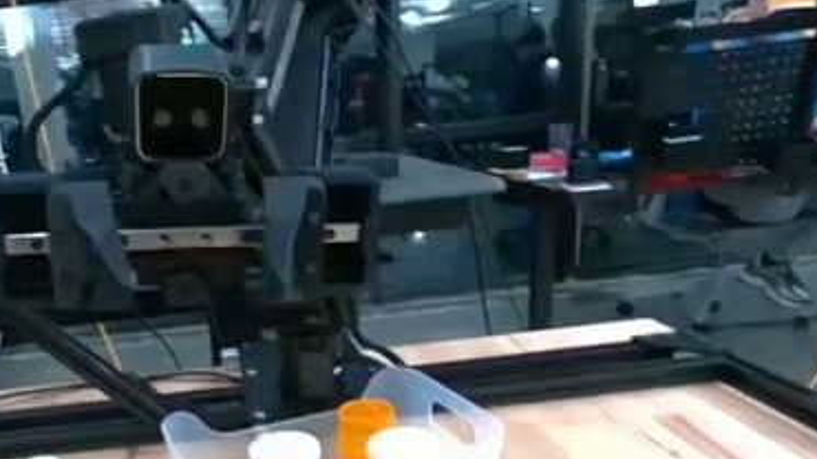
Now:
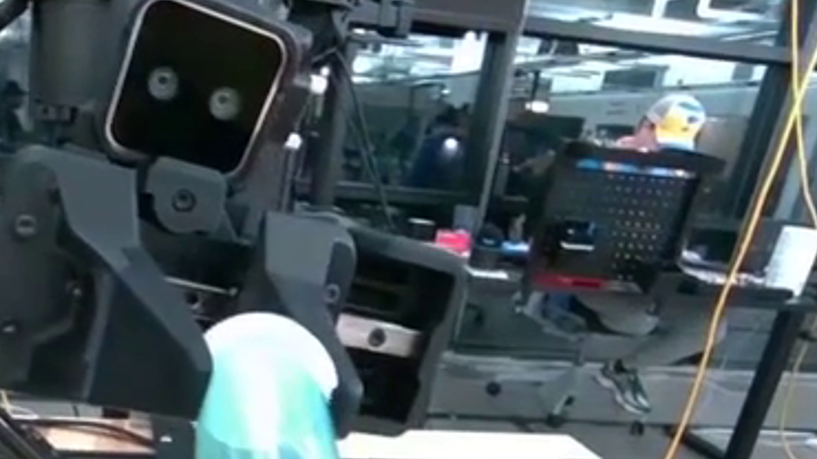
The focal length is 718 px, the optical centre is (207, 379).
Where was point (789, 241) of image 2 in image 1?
out of view
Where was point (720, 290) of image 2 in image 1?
out of view
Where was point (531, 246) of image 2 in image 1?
[633, 149]
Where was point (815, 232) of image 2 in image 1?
out of view
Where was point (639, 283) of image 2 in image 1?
[765, 164]
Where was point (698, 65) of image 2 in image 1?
out of view
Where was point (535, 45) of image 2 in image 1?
out of view
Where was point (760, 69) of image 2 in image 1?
out of view
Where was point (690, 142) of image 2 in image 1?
out of view
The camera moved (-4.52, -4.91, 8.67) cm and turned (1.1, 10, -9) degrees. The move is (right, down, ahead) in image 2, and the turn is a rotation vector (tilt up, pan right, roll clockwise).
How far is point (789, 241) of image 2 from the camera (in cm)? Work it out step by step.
In image 1: out of view, so can't triangulate
Depth by eye ≈ 241.3 cm
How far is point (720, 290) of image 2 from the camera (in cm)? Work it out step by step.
In image 1: out of view, so can't triangulate
Depth by eye ≈ 229.0 cm
